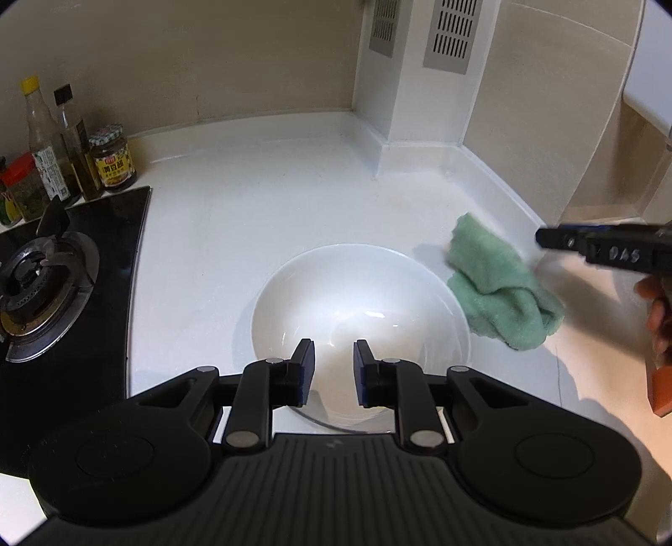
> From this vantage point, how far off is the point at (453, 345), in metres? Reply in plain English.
The distance from the camera to the point at (453, 345) is 0.190 metres.
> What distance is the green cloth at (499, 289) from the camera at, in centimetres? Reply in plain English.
From the lens, the green cloth at (499, 289) is about 24.0 centimetres away.
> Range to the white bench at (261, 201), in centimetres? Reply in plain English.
The white bench at (261, 201) is at a depth of 34.8 centimetres.
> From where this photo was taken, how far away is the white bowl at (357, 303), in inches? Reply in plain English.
The white bowl at (357, 303) has a depth from the camera of 9.6 inches.
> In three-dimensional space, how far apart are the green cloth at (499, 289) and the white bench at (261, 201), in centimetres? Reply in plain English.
A string stretched from the green cloth at (499, 289) to the white bench at (261, 201) would measure 32.5 centimetres.
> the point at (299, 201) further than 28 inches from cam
No.
